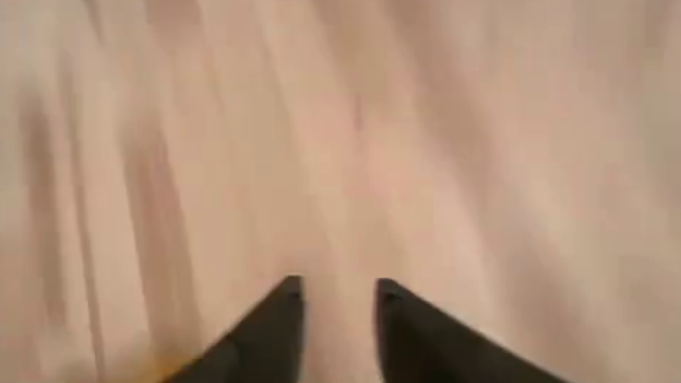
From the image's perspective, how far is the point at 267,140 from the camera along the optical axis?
36.0cm

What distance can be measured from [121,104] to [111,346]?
8.07 inches

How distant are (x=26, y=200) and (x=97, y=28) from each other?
0.18m

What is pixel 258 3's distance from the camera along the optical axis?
0.41m

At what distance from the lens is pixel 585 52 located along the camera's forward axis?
1.141 ft

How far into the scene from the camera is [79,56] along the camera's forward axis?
16.62 inches

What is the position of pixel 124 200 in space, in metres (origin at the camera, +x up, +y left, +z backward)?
(-0.007, 0.173, -0.357)

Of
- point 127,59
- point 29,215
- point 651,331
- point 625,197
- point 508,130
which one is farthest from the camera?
point 127,59

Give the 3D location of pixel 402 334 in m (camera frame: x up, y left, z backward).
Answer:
(-0.026, -0.011, -0.083)

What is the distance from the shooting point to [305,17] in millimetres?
399

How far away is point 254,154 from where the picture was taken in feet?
1.17

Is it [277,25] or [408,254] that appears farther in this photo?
[277,25]

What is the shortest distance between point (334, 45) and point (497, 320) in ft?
0.79

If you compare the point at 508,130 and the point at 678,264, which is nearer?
the point at 678,264

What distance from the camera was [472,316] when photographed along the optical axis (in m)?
0.29

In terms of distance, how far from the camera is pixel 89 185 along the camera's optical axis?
0.37 m

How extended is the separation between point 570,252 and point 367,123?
160 mm

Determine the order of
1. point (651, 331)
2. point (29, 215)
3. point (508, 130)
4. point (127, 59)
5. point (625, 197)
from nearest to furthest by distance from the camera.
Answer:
point (651, 331) < point (625, 197) < point (508, 130) < point (29, 215) < point (127, 59)

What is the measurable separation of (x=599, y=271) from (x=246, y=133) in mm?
259

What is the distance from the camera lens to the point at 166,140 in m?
0.37

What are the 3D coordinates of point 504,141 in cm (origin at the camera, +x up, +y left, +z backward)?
(3.4, -11.1, -33.4)

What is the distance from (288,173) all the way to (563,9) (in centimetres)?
23.4

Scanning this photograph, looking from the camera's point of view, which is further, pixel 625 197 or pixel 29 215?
pixel 29 215
